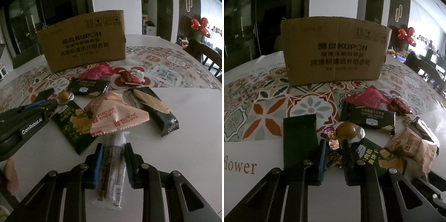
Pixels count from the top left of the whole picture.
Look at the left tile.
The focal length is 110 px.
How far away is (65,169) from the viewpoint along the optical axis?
0.113 meters

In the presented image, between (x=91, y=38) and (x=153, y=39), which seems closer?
(x=91, y=38)

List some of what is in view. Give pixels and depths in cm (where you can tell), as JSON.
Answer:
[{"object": "black-and-tan packet", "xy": [153, 107], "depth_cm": 13.8}, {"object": "long clear-wrapped snack bar", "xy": [112, 169]}]

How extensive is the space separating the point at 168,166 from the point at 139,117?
7.3cm

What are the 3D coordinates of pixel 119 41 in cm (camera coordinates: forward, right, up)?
(23.2, 2.0, 18.1)

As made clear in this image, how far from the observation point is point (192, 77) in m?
0.216

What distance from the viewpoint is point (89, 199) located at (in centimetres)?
8.7

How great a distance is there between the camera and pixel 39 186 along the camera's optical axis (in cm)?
4.7

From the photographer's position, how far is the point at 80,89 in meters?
0.190

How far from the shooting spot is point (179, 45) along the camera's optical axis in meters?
1.581

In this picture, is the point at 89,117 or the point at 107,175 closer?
the point at 107,175

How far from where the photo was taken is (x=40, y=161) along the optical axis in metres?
0.120

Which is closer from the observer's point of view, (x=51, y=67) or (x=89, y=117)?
(x=89, y=117)

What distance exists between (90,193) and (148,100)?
147 millimetres

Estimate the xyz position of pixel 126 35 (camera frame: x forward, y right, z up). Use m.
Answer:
(0.549, 0.096, 0.495)

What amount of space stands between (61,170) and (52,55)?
0.934 feet

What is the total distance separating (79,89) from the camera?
190 mm

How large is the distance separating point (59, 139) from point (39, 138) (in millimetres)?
47
